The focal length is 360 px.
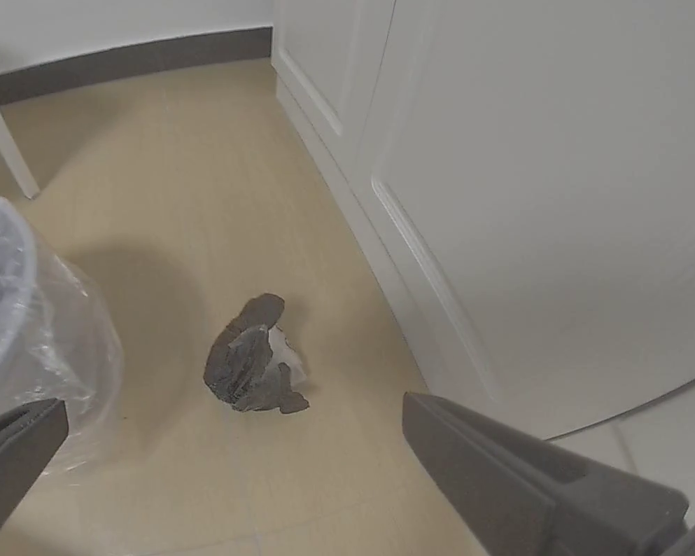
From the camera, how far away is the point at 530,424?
0.323 metres

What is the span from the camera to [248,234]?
1.858ft

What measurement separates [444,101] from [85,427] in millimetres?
438

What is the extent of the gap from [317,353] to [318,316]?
0.056m

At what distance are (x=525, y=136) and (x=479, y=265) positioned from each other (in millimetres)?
126

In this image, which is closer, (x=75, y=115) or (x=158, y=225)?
(x=158, y=225)

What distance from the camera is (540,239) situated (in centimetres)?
28.0

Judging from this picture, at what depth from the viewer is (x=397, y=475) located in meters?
0.441

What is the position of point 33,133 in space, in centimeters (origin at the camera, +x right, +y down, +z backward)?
(-68.8, -31.7, -56.4)

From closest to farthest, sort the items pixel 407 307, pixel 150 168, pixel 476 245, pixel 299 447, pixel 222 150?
pixel 476 245
pixel 299 447
pixel 407 307
pixel 150 168
pixel 222 150

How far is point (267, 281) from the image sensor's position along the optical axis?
0.531 meters

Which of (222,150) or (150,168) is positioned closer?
(150,168)

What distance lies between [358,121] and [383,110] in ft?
0.215

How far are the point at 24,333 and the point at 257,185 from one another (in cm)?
49.4

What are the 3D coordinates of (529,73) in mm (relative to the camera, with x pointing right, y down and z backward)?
(141, -138, -239)

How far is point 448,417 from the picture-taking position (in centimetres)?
9.1

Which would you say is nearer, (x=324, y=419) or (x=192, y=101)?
(x=324, y=419)

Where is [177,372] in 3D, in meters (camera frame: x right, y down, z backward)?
(-0.210, 0.128, -0.428)

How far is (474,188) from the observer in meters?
0.330

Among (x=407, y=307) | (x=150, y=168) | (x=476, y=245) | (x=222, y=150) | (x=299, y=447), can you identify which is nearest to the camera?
(x=476, y=245)

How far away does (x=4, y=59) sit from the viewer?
501 mm

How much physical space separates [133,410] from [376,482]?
1.014ft

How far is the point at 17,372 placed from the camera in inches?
6.99
